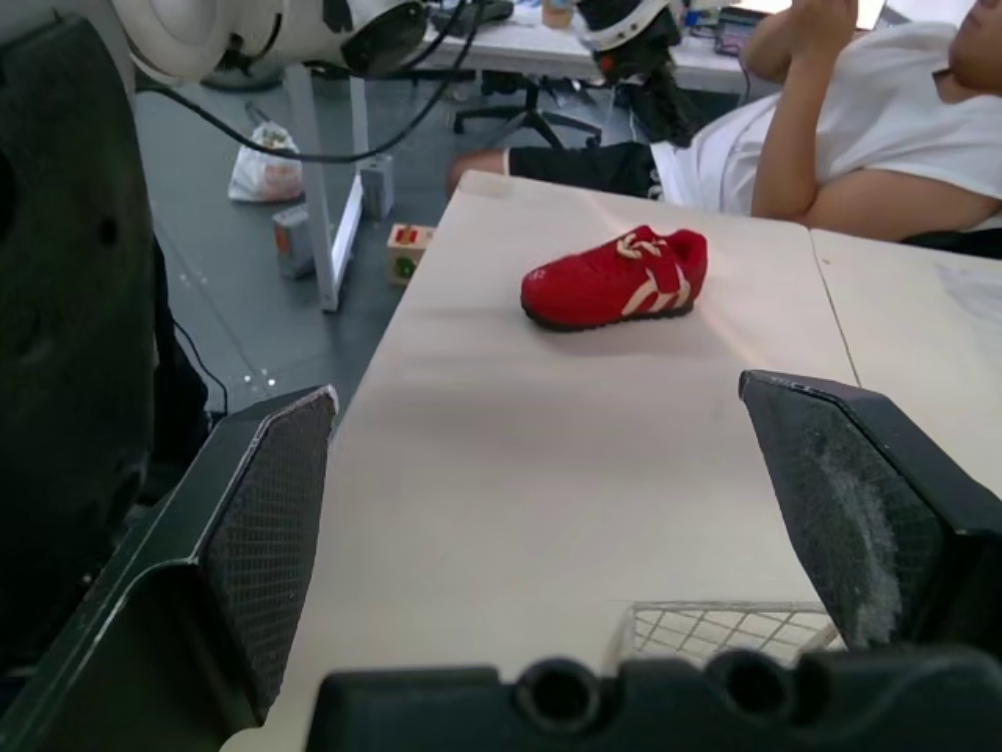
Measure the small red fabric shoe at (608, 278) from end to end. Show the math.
Actual size ≈ 15.2 cm
Opposite edges: (522, 291), (706, 264)
Apparent size = √((706 - 522)² + (291 - 264)²) = 186 px
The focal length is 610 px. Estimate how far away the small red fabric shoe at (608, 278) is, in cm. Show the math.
Distance from the camera = focal length × actual size / apparent size = 610 × 15.2 / 186 = 49.8 cm
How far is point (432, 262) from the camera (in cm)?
54.3
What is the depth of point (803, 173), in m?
0.832
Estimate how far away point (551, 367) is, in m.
0.462
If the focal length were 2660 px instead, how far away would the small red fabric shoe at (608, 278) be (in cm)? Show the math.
Distance from the camera = focal length × actual size / apparent size = 2660 × 15.2 / 186 = 217.4 cm
